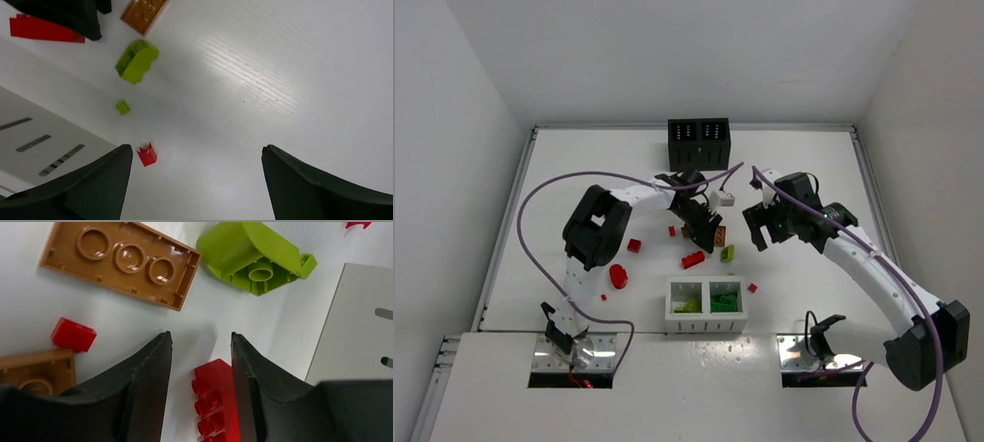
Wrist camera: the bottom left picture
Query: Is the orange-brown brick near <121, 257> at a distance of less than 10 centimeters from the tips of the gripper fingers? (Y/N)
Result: Y
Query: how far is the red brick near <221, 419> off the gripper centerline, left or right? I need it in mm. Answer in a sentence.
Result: The left-right offset of the red brick near <221, 419> with respect to the end effector is 11 millimeters to the right.
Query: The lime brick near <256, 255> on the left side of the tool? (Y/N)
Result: N
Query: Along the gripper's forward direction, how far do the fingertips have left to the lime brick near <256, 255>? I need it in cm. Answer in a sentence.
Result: Ignoring sideways offset, the lime brick near <256, 255> is ahead of the fingertips along the tool axis by 2.1 centimeters.
